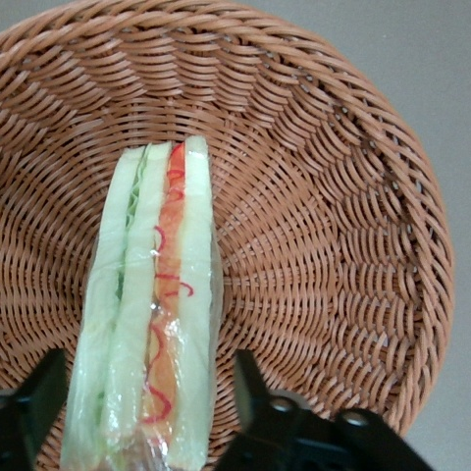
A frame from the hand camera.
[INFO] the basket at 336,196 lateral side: Right
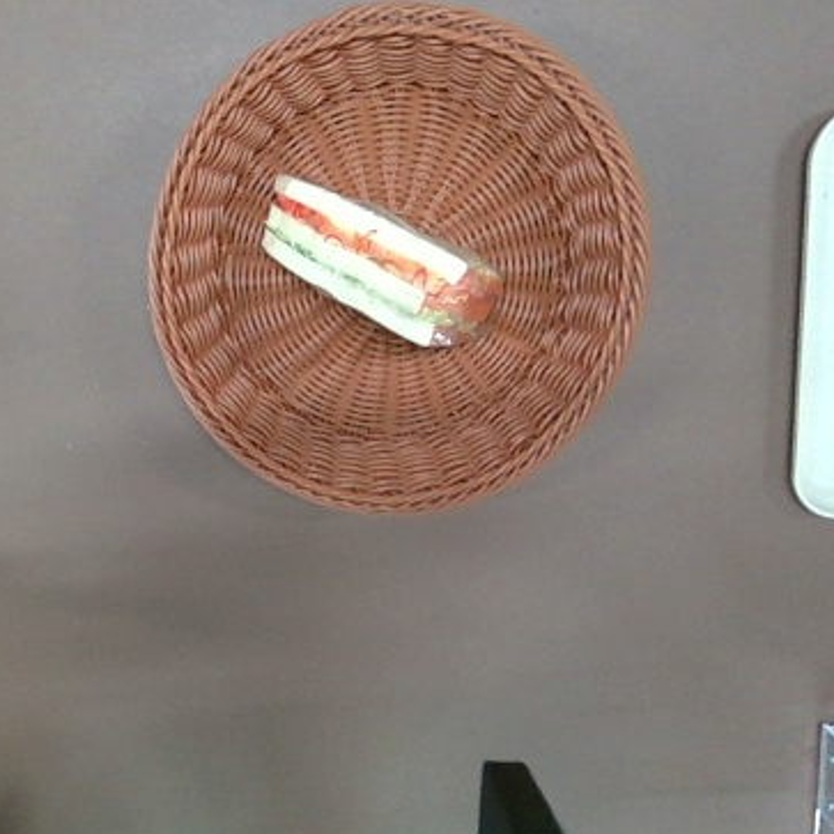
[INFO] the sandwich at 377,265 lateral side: Right
